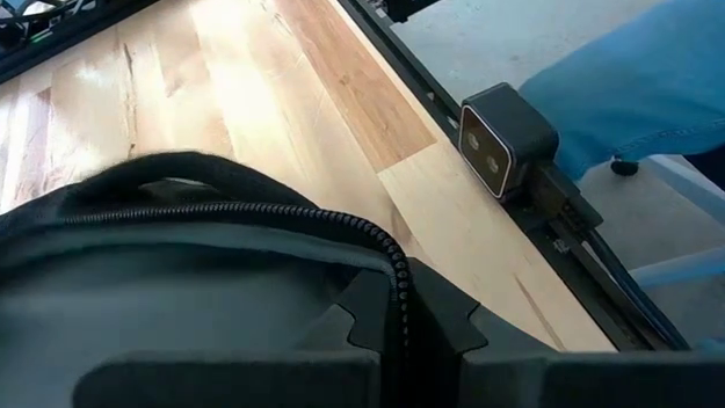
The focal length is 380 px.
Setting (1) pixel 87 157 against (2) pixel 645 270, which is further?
(2) pixel 645 270

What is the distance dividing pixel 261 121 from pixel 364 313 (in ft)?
0.91

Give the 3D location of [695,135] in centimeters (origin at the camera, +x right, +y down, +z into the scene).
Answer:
(38.1, -7.9, 42.5)

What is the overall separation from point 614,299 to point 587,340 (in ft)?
0.08

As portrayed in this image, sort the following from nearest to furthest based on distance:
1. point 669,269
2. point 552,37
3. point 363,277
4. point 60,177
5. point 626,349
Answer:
point 363,277 < point 626,349 < point 60,177 < point 669,269 < point 552,37

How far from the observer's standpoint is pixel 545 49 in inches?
50.20

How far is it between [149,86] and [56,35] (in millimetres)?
192

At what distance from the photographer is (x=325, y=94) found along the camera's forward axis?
313 mm

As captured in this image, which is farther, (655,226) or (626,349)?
(655,226)

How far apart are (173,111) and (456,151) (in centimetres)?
26.8

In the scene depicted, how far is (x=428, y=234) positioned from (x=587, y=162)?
386 mm

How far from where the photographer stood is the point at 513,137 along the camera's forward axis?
0.591ft

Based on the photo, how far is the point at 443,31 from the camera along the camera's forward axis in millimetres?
1446

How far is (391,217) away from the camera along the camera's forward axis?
0.24 m

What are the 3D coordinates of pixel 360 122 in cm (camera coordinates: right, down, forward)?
(-0.2, -6.2, 28.8)

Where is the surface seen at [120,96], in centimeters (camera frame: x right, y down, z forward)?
(-25.3, -11.2, 38.8)

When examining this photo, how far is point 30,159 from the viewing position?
1.212ft

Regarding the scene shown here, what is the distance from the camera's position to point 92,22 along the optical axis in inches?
18.37

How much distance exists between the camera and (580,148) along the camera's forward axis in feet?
1.60

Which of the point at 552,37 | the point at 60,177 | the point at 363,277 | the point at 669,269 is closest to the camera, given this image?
the point at 363,277

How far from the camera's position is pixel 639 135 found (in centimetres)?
44.7

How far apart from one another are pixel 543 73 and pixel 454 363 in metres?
0.55

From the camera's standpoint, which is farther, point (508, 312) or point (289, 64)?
point (289, 64)
